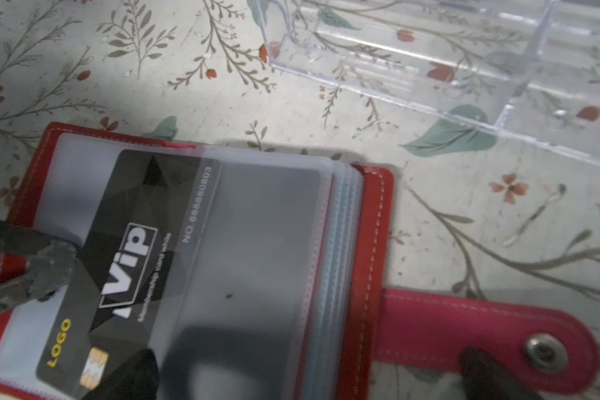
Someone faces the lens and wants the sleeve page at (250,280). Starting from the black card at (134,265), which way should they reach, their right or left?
left
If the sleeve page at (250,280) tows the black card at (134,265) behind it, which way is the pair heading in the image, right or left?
right
